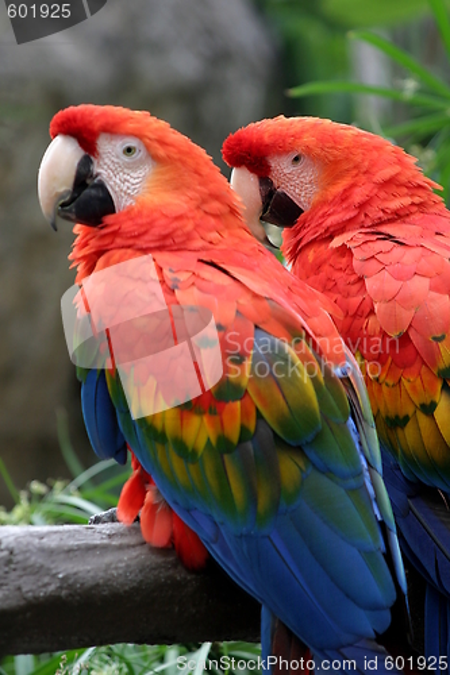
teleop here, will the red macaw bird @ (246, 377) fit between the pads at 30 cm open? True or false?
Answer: True.
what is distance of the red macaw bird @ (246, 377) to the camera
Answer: 771 mm.
